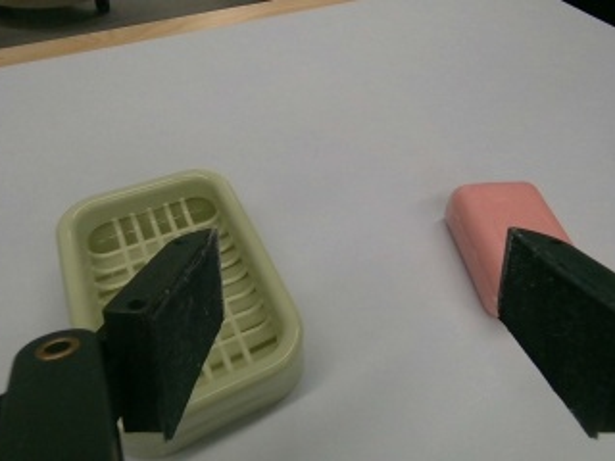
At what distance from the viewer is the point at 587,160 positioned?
0.996 feet

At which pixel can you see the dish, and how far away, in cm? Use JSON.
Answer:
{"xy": [250, 275], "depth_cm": 19.9}

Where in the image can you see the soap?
(498,225)

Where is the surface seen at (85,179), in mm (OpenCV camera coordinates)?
(-138, -32, 261)

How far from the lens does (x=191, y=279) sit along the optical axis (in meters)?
0.081

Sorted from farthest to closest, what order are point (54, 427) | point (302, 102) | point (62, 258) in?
point (302, 102), point (62, 258), point (54, 427)

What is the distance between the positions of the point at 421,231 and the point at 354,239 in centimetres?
4.2

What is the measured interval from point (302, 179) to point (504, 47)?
0.921 ft

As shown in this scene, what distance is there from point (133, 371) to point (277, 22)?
1.336 ft

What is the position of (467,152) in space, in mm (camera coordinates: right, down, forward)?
(117, -57, 301)

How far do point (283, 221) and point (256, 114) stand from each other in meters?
0.106

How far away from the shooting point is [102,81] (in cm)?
32.6

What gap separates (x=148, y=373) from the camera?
6.8 cm

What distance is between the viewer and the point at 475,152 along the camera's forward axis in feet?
0.988

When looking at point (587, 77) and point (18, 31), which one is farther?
point (18, 31)

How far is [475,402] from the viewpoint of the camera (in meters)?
0.189

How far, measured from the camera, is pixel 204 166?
275mm

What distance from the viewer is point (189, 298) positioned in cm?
8.1

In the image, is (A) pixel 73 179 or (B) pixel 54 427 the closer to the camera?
(B) pixel 54 427
